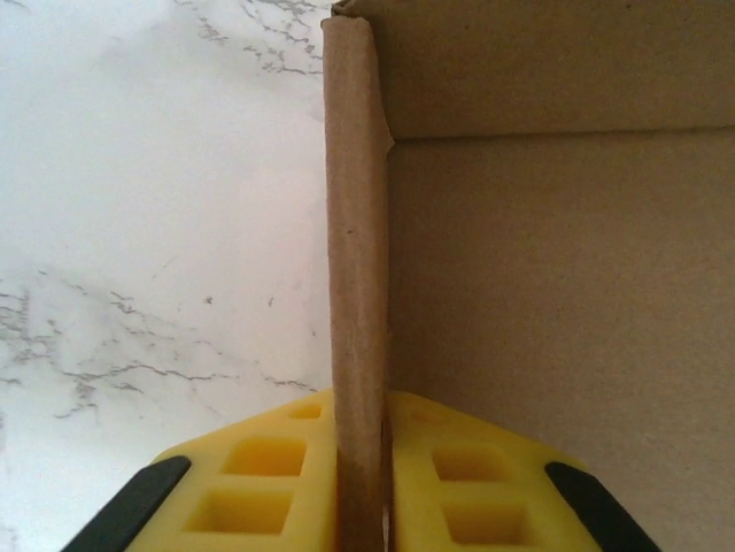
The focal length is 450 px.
Query: Estimate the distance that separates pixel (500, 294) and pixel (157, 38).
A: 25.9 centimetres
B: 105.9 centimetres
C: 52.4 centimetres
D: 12.8 centimetres
Result: D
Query: Which one is closer up, pixel (632, 212) or pixel (157, 38)?
A: pixel (632, 212)
B: pixel (157, 38)
Result: A
Query: What distance separates pixel (160, 372) from pixel (249, 478)?
A: 15.9 centimetres
B: 3.8 centimetres
C: 7.8 centimetres
D: 1.9 centimetres
Result: C
Query: Tell which is farther away: pixel (249, 478) or pixel (115, 375).
A: pixel (249, 478)
B: pixel (115, 375)
Result: B
Query: From the camera, how far is pixel (160, 372)?
A: 8.7 centimetres
B: 12.5 centimetres
Result: B
